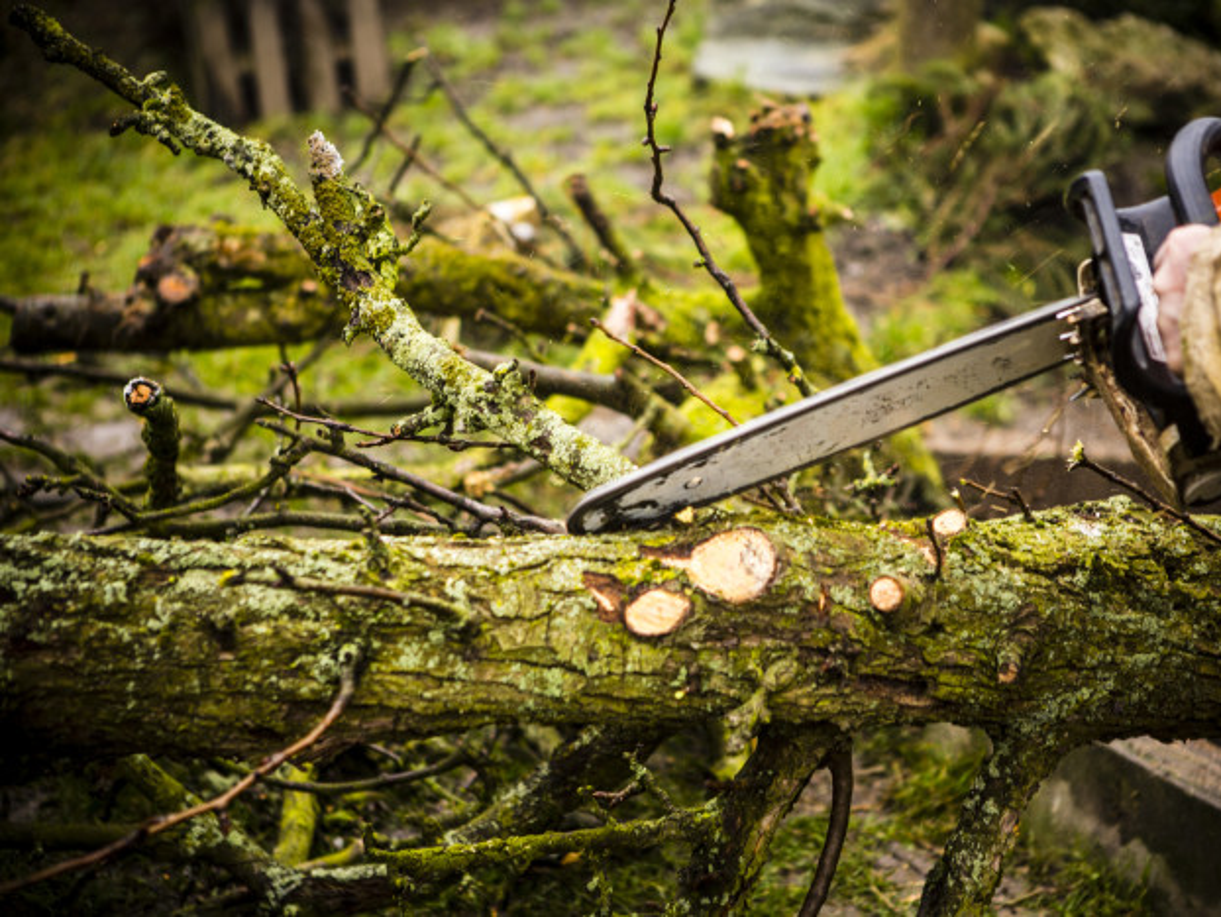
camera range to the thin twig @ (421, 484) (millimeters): 711
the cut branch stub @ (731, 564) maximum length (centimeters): 6.3
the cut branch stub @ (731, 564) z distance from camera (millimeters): 554
